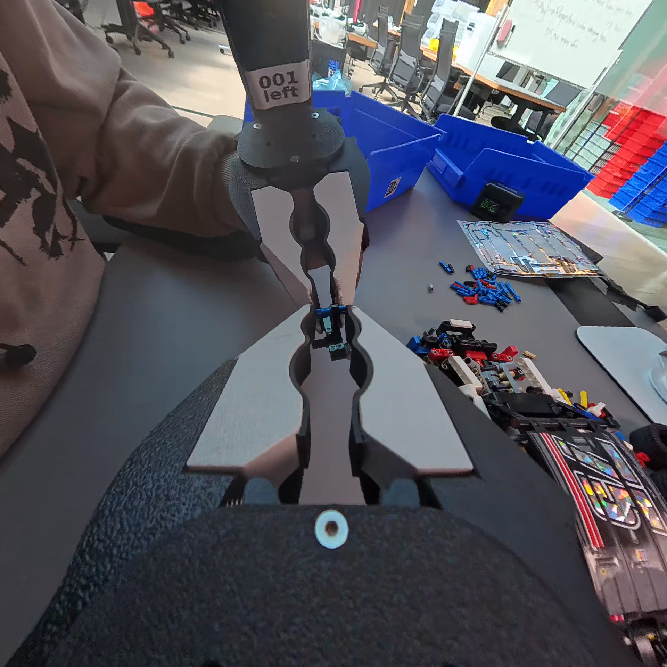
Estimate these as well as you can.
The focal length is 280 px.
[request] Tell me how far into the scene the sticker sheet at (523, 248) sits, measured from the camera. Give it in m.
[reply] around 0.47 meters
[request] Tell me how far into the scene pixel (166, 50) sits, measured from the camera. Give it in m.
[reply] around 3.42 meters
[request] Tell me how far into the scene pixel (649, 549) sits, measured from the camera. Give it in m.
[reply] around 0.14 meters
